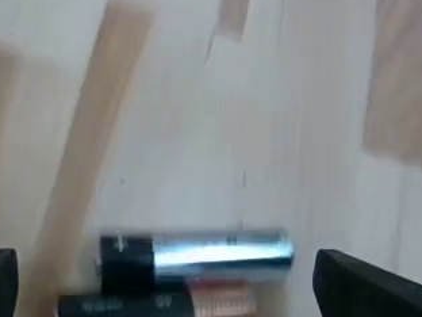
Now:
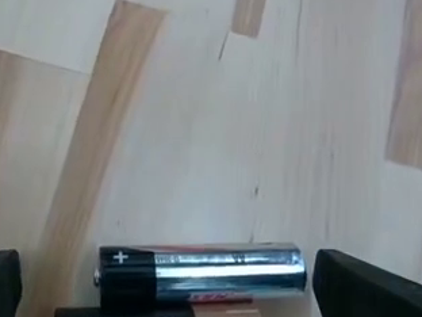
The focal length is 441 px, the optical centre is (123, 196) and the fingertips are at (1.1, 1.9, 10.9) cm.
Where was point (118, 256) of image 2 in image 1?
[118, 245]
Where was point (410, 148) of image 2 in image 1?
[384, 141]
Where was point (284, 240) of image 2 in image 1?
[272, 226]
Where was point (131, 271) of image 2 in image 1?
[131, 259]
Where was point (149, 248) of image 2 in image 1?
[146, 235]
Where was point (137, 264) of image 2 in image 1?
[136, 253]
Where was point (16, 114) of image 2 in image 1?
[15, 111]
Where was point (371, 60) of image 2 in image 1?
[347, 59]
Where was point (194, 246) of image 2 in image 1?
[188, 233]
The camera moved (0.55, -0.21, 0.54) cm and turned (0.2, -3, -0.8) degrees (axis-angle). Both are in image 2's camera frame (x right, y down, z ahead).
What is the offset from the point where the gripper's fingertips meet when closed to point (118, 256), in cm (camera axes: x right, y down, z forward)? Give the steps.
Same point in image 1: (118, 245)
Lens distortion: small
Without the rotation = (118, 245) rotated by (-0.2, 3, 0.8) degrees = (140, 247)
Disparity in x = 140 - 118 = 22 px
Pixels from centre = 140 - 123 = 17 px
Depth = (focal length * move right - pixels from centre * move ahead) / disparity = (441 * 0.55 - 17 * 0.54) / 22 = (242.55 - 9.18) / 22 = 233.37 / 22 = 10.6 cm
Right of the camera = (x - centre x) * depth / focal length = (118 - 123) * 10.6 / 441 = -0.1 cm
Down from the camera = (y - centre y) * depth / focal length = (256 - 196) * 10.6 / 441 = 1.4 cm
From the fingertips = (right, down, depth) - fingertips = (-0.1, 1.4, 10.6) - (1.1, 1.9, 10.9) = (-1.2, -0.5, -0.3) cm
Is that point where the fingertips would close? yes
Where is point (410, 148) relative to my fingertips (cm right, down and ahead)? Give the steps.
Same point in image 1: (384, 141)
Lens distortion: small
Without the rotation = (384, 141) rotated by (-0.2, 3, 0.8) degrees = (417, 145)
Disparity in x = 417 - 410 = 7 px, too small to triangulate
Estimated depth ~ 12.7 cm
Right of the camera = (x - centre x) * depth / focal length = (410 - 123) * 12.7 / 441 = 8.3 cm
Down from the camera = (y - centre y) * depth / focal length = (148 - 196) * 12.7 / 441 = -1.4 cm
From the fingertips = (right, down, depth) - fingertips = (8.3, -1.4, 12.7) - (1.1, 1.9, 10.9) = (7.2, -3.3, 1.8) cm
Is that point where the fingertips would close? no
